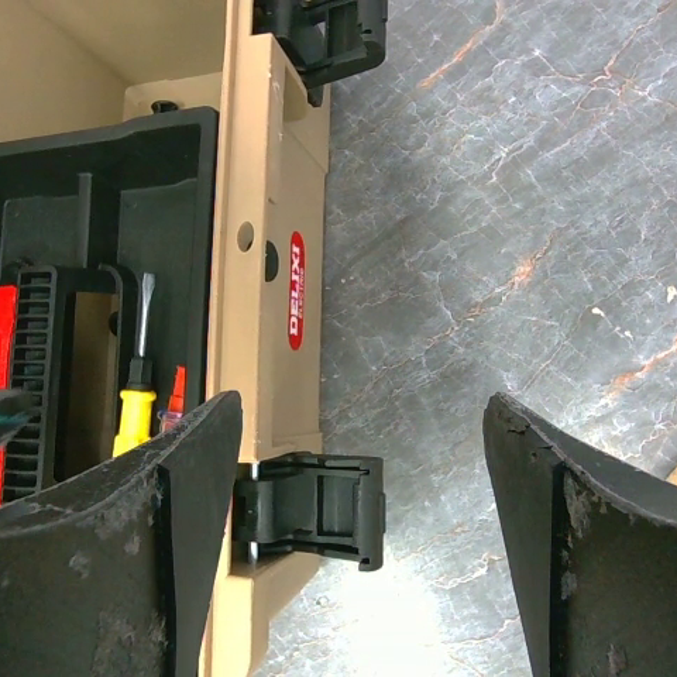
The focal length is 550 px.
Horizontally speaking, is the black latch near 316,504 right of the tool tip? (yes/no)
no
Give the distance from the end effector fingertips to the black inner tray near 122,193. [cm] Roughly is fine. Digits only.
26
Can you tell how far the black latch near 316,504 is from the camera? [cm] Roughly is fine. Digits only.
28
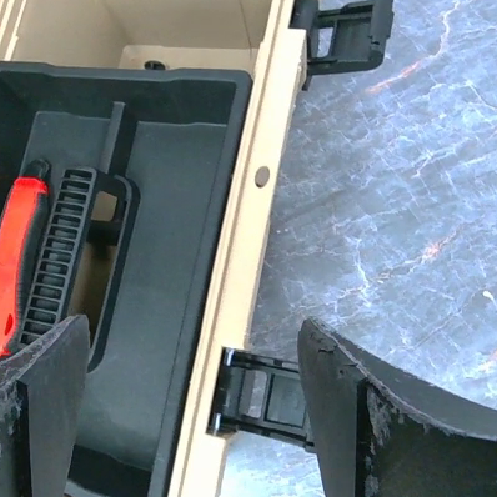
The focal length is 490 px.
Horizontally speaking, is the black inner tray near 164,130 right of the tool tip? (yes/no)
no
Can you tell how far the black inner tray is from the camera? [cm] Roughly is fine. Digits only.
37
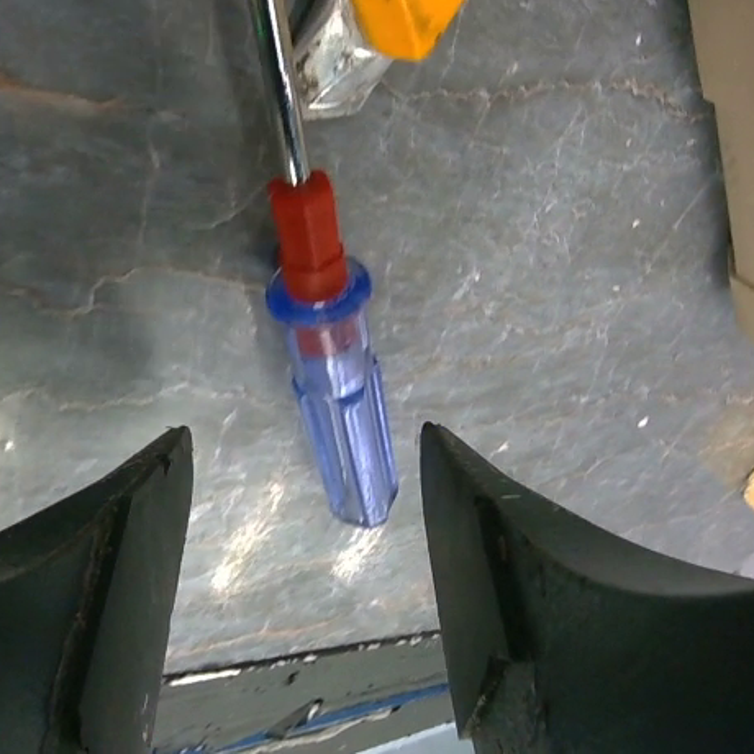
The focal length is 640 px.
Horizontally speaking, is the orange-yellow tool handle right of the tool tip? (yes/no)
yes
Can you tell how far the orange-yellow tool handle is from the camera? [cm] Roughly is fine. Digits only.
11
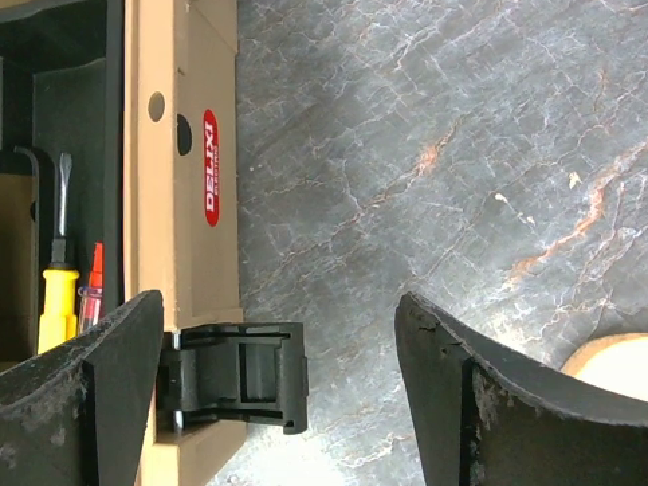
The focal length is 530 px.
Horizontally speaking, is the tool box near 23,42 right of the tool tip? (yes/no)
no
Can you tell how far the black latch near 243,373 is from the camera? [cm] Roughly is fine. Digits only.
27
